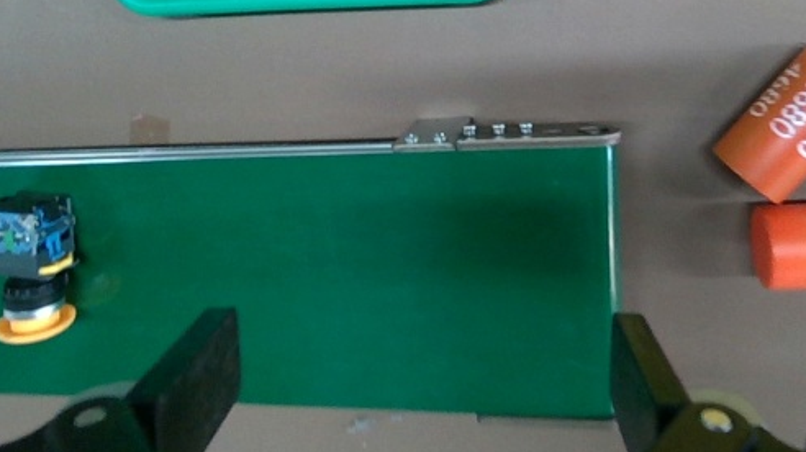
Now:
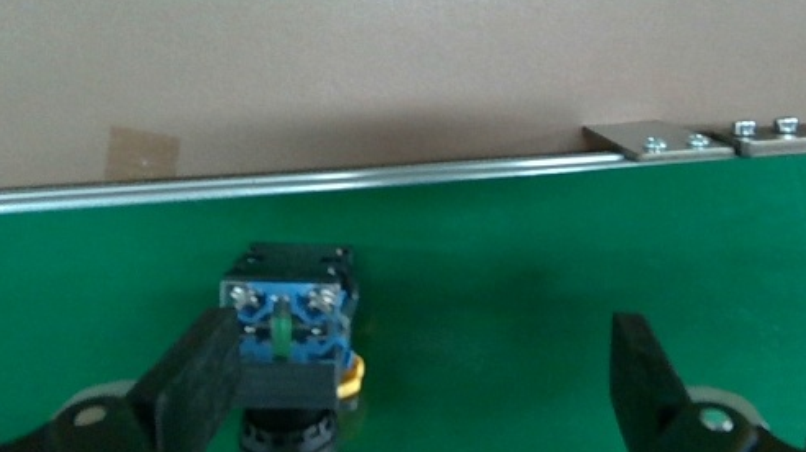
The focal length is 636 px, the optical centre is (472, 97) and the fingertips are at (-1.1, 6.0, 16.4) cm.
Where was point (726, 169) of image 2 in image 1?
[449, 157]
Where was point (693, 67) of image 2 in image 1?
[493, 78]
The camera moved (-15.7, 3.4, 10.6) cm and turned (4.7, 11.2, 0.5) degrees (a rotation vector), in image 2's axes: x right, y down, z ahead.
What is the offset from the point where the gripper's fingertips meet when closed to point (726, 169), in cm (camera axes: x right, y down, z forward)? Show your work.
Same point in image 1: (449, 157)
Lens distortion: small
Corrected for the turn = (449, 157) rotated by (-4.7, -11.2, -0.5) degrees = (322, 213)
Shift in x = 322 - 726 = -404 px
Pixels from centre = 322 - 472 = -150 px
Depth = (focal length * move right - pixels from centre * move ahead) / shift = (636 * (-15.7) - (-150) * 10.6) / (-404) = (-9985.2 - (-1590)) / (-404) = -8395.2 / (-404) = 20.8 cm
Right of the camera = (x - centre x) * depth / focal length = (726 - 472) * 20.8 / 636 = 8.3 cm
Down from the camera = (y - centre y) * depth / focal length = (169 - 97) * 20.8 / 636 = 2.4 cm
From the fingertips = (right, down, depth) - fingertips = (8.3, 2.4, 20.8) - (-1.1, 6.0, 16.4) = (9.4, -3.6, 4.4) cm
Between the fingers? no
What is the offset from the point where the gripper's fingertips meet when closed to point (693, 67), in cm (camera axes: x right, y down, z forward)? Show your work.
Same point in image 1: (493, 78)
Lens distortion: small
Corrected for the turn = (493, 78) rotated by (-4.7, -11.2, -0.5) degrees = (368, 131)
Shift in x = 368 - 693 = -325 px
Pixels from centre = 368 - 472 = -104 px
Depth = (focal length * move right - pixels from centre * move ahead) / shift = (636 * (-15.7) - (-104) * 10.6) / (-325) = (-9985.2 - (-1102.4)) / (-325) = -8882.8 / (-325) = 27.3 cm
Right of the camera = (x - centre x) * depth / focal length = (693 - 472) * 27.3 / 636 = 9.5 cm
Down from the camera = (y - centre y) * depth / focal length = (67 - 97) * 27.3 / 636 = -1.3 cm
From the fingertips = (right, down, depth) - fingertips = (9.5, -1.3, 27.3) - (-1.1, 6.0, 16.4) = (10.6, -7.3, 10.9) cm
Between the fingers? no
